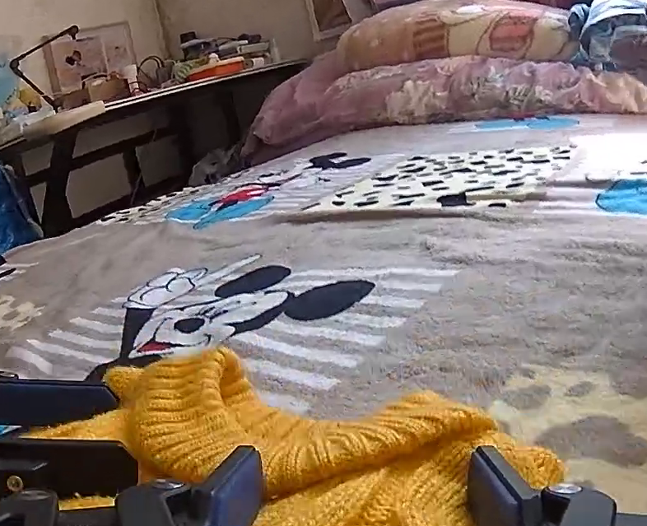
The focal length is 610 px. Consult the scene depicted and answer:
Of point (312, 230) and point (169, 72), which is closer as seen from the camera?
point (312, 230)

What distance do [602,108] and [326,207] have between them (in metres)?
0.60

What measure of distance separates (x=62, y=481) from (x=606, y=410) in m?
0.20

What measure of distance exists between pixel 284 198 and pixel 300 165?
0.806 ft

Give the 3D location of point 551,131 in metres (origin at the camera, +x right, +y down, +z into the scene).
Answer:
(0.343, -0.206, 0.878)

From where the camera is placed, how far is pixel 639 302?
0.30 metres

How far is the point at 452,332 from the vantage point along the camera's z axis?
1.049ft

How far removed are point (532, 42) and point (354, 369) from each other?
1.04 m

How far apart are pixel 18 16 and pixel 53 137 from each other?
2.658 feet

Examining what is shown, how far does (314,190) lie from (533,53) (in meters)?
0.62

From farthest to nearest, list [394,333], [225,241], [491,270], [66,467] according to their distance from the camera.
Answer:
[225,241] → [491,270] → [394,333] → [66,467]

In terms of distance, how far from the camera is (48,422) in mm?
219

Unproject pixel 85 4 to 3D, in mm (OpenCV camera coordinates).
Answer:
(-863, -940, 1959)

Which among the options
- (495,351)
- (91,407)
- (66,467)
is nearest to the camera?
(66,467)

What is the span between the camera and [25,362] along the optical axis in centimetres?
40.6

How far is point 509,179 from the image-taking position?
63.4cm

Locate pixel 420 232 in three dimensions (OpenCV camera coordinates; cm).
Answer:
(7.9, -2.5, 49.8)

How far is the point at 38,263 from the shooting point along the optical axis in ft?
2.56

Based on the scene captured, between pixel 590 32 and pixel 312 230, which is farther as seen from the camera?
pixel 590 32

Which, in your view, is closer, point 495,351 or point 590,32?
point 495,351

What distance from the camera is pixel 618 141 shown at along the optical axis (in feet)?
2.42

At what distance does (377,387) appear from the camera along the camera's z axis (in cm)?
28.4

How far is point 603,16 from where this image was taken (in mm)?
968
